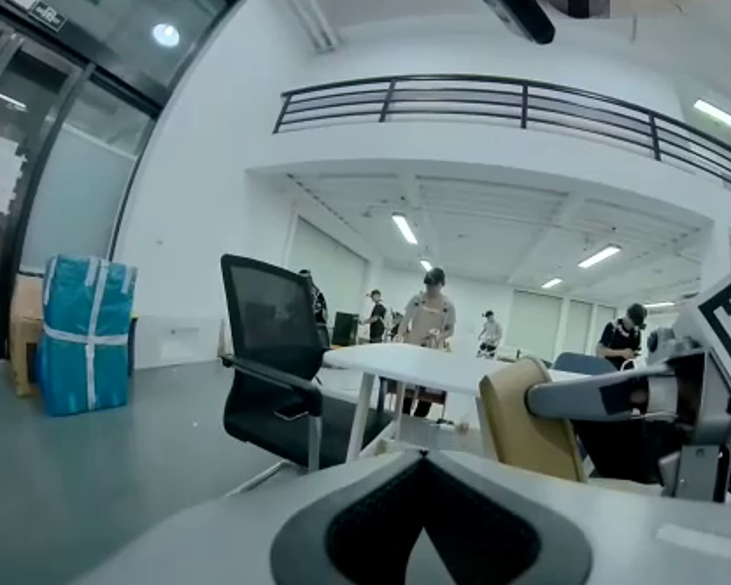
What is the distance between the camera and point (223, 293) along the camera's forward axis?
319.9 cm

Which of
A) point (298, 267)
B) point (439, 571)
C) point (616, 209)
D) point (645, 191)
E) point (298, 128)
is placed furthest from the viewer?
point (298, 267)

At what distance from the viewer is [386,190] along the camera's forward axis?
11.988 ft

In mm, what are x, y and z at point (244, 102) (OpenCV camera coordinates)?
(-1532, -2297, 2885)

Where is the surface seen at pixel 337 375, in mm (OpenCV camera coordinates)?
(-460, 1277, 4027)

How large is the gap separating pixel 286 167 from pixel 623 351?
425.6cm

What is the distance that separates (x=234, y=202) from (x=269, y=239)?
0.77 metres

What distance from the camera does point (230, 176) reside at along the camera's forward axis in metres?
3.02

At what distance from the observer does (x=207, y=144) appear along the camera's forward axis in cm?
265.0

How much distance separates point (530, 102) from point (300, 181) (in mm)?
3172

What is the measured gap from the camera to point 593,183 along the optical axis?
1.78 metres

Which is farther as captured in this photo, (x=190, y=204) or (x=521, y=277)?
(x=521, y=277)

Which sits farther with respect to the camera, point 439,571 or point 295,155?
point 295,155

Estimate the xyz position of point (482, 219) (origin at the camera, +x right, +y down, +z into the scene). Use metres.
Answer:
(1.735, -1.147, 3.737)

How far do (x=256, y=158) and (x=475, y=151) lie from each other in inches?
99.55

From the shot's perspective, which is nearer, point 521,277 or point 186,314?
point 186,314

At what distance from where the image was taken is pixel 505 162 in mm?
2070

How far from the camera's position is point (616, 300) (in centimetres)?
439.6

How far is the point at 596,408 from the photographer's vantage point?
131mm

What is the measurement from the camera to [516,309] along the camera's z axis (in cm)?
529.9

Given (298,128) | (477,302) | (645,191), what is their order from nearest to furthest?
(645,191)
(298,128)
(477,302)

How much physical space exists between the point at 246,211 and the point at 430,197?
2409 mm

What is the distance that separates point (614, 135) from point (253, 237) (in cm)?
442.1
